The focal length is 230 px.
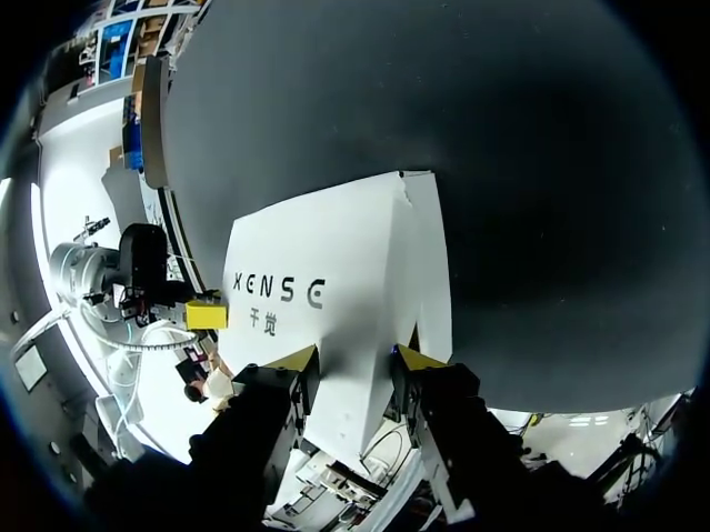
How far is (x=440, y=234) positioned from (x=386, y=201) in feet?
0.155

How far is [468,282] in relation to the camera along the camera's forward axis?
140mm

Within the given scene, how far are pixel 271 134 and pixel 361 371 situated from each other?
0.221m

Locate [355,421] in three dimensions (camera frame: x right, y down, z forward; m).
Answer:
(0.000, 0.076, 0.096)

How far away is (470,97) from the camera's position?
0.093 m

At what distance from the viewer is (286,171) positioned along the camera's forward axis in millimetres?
203

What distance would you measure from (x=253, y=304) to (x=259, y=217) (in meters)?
0.069

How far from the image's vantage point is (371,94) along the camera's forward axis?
0.416 feet

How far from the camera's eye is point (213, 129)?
0.877 feet

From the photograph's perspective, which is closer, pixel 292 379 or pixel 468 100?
pixel 292 379

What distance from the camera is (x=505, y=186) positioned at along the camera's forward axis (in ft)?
0.342

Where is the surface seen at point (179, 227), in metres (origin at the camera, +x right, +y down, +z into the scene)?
(-0.991, -0.219, 1.036)

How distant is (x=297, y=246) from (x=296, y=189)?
0.311ft

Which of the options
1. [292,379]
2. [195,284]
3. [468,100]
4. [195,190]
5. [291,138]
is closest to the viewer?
[292,379]

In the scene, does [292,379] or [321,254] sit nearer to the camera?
[292,379]

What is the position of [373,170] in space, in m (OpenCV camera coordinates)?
(0.013, -0.066, 0.151)

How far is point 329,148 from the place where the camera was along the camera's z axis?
16.5 cm

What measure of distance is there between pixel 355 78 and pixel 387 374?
0.188 metres

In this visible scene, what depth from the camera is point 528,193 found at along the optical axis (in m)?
0.097

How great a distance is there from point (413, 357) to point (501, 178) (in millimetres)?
104

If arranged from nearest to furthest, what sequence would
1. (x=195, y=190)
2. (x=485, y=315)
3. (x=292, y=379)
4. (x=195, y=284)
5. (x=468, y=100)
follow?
(x=292, y=379), (x=468, y=100), (x=485, y=315), (x=195, y=190), (x=195, y=284)

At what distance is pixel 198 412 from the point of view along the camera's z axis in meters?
2.353

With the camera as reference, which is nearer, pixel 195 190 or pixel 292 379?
pixel 292 379
